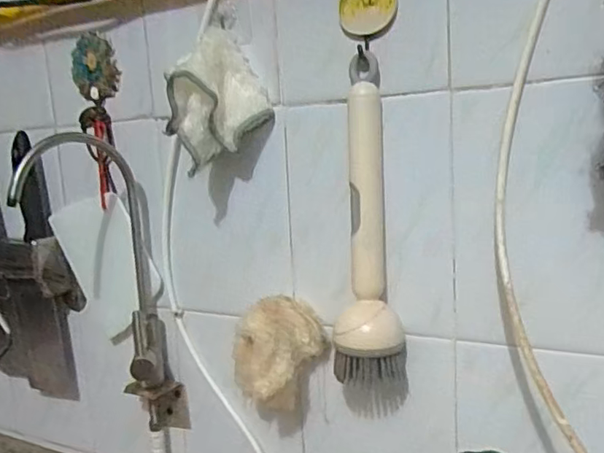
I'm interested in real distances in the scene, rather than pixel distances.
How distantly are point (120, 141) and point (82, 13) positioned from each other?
13.0cm

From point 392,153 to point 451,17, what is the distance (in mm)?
112

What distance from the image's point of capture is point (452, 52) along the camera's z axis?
423 millimetres

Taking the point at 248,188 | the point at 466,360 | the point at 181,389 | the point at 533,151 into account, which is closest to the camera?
the point at 533,151

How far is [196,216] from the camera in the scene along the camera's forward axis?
1.887ft

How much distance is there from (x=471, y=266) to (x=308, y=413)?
0.730 feet

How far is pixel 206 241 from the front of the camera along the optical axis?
0.575 metres

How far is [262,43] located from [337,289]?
232 mm

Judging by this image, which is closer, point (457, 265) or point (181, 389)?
point (457, 265)

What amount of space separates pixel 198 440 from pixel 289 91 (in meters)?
0.396

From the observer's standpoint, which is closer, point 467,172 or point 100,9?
point 467,172

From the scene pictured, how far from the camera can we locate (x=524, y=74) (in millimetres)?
393

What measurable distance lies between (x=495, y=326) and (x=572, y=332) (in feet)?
0.182

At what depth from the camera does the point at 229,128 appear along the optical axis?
488mm

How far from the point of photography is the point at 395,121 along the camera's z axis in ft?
1.483

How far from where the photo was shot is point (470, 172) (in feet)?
1.417

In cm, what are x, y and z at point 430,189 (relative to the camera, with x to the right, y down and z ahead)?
(10.5, -3.0, 45.0)

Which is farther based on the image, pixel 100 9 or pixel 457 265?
pixel 100 9

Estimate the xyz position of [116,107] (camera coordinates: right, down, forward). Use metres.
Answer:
(-0.197, -0.126, 0.598)

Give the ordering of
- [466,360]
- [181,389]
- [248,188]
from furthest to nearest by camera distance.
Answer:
[181,389] → [248,188] → [466,360]

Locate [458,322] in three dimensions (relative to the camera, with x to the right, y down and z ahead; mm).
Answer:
(129, 79, 452)

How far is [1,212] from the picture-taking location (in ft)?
2.383

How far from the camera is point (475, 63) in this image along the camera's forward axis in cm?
41.5
